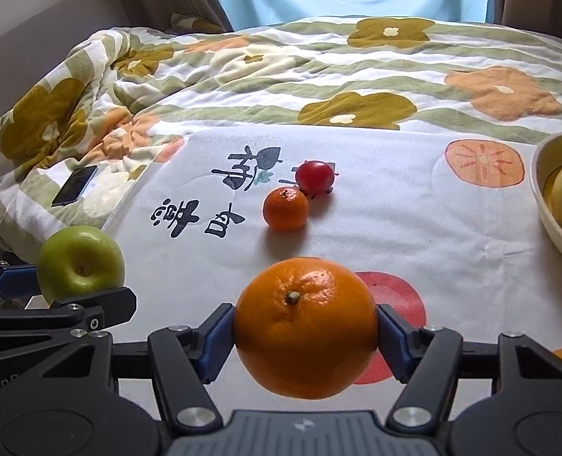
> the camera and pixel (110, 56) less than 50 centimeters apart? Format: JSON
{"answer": false}
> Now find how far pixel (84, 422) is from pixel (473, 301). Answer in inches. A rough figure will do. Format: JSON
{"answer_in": 9}
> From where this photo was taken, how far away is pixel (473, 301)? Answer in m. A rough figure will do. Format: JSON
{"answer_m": 0.22}
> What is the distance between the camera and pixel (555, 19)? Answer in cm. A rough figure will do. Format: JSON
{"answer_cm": 93}
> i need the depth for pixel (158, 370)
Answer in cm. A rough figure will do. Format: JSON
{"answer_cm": 7}
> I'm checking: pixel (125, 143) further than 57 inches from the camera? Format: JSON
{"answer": false}
